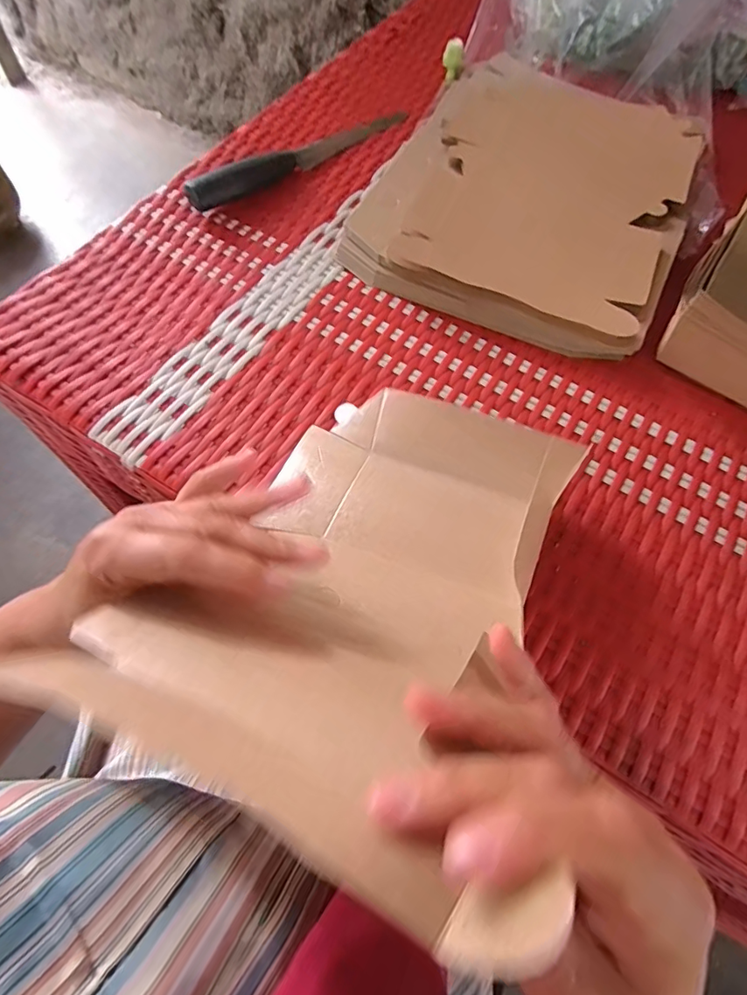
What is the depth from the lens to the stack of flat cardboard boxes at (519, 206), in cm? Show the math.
Edges: (390, 160), (674, 260)
Actual span parallel to the image plane ≈ 27.0 cm
Span in the image = sqrt((674 - 390)^2 + (260 - 160)^2) = 301 px
Focal length ≈ 500 px
Distance from the camera = focal length * actual span / span in the image = 500 * 27.0 / 301 = 44.9 cm
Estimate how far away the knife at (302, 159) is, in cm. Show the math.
Edges: (186, 199), (407, 116)
Actual span parallel to the image plane ≈ 22.0 cm
Span in the image = sqrt((407 - 186)^2 + (199 - 116)^2) = 236 px
Distance from the camera = focal length * actual span / span in the image = 500 * 22.0 / 236 = 46.6 cm
